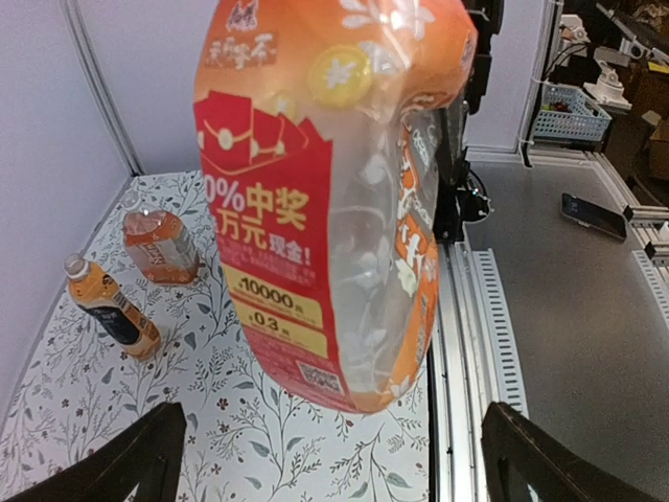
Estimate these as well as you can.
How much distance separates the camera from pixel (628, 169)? 1.531 meters
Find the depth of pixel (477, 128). 0.755 meters
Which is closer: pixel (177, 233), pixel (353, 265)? pixel (353, 265)
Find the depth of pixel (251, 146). 0.067 meters
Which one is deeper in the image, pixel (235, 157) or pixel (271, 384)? pixel (271, 384)
